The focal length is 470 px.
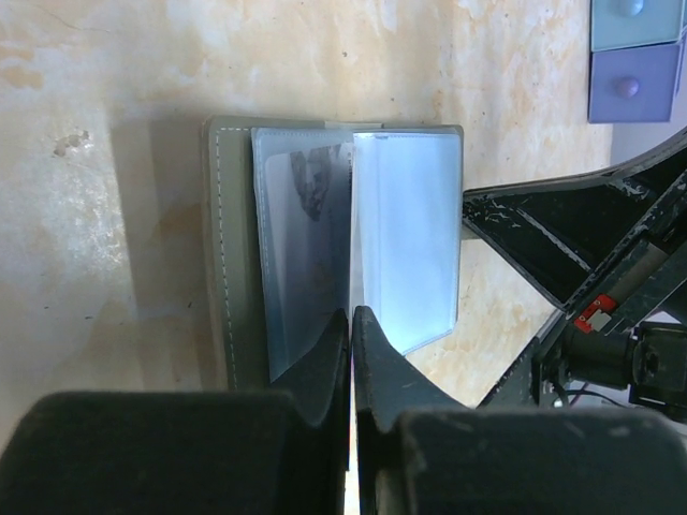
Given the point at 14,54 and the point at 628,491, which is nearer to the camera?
the point at 628,491

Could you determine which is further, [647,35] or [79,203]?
[647,35]

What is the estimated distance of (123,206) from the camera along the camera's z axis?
0.116 metres

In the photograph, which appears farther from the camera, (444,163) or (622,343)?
(622,343)

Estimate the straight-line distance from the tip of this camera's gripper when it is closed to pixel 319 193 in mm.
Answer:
41

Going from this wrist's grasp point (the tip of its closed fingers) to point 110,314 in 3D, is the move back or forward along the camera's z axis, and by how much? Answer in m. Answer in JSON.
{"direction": "back", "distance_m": 0.033}

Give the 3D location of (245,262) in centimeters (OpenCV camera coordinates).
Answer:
(-2.7, 0.1, 12.8)

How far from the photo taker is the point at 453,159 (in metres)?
0.205

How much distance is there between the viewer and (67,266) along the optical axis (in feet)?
0.353

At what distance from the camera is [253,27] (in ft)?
0.462

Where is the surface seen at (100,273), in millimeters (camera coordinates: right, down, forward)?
(-59, 4, 114)

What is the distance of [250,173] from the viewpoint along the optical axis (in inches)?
5.00

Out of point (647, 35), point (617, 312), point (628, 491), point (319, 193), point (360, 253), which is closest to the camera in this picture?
point (628, 491)

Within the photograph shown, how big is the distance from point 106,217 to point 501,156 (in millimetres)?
266

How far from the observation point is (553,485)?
1.15 inches

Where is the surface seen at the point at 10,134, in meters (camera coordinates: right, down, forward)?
(-0.069, -0.025, 0.096)

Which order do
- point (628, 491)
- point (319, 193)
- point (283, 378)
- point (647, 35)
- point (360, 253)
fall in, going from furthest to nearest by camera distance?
1. point (647, 35)
2. point (360, 253)
3. point (319, 193)
4. point (283, 378)
5. point (628, 491)

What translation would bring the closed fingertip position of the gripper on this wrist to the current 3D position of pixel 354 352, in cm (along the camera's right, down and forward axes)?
(-0.1, 0.3, -4.2)

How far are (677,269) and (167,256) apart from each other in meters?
0.190

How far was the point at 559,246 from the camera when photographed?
0.221m

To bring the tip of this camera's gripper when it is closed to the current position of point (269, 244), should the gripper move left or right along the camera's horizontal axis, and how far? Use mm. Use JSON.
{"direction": "left", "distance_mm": 24}

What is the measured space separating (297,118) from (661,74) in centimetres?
45.2

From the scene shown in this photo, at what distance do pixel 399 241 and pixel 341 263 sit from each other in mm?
41

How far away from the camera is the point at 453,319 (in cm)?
22.1

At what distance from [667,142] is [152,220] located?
0.692 ft

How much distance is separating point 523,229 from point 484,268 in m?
0.082

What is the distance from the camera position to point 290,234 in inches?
5.38
